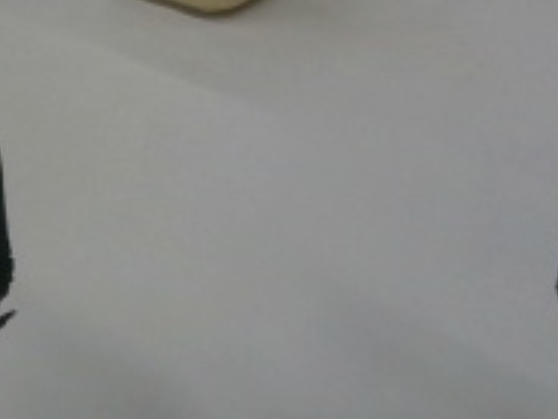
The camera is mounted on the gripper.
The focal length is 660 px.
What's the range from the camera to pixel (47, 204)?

approx. 21.0 centimetres

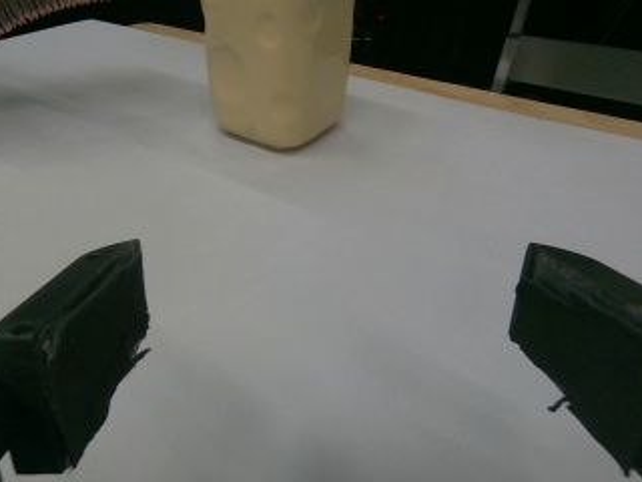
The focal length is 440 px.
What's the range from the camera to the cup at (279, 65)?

approx. 26.8 centimetres

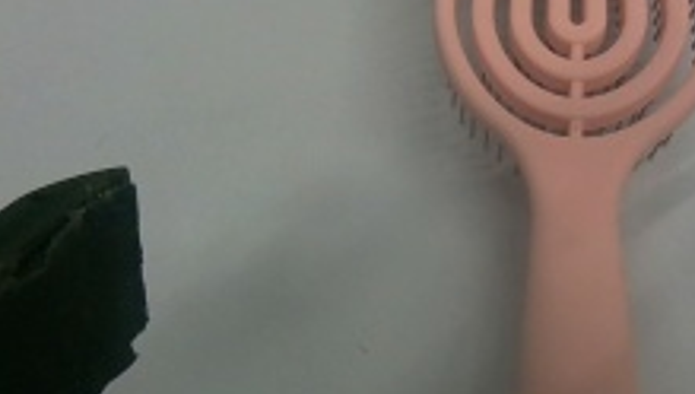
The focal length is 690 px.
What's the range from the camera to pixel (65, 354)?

approx. 7.6 centimetres

